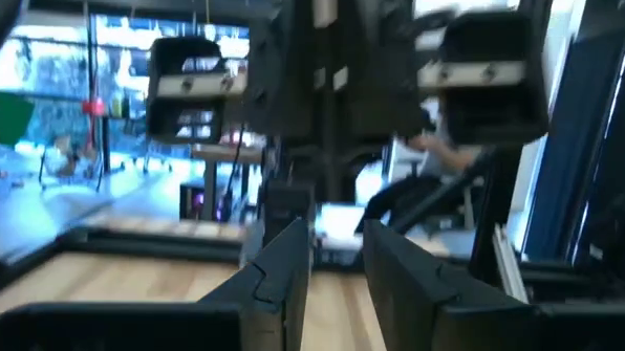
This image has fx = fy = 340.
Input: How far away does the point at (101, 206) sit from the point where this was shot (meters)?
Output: 3.06
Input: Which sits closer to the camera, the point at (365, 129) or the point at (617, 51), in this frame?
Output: point at (365, 129)
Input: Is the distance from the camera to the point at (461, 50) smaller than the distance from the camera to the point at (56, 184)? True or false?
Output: True.
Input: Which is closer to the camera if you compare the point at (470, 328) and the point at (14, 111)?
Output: point at (470, 328)
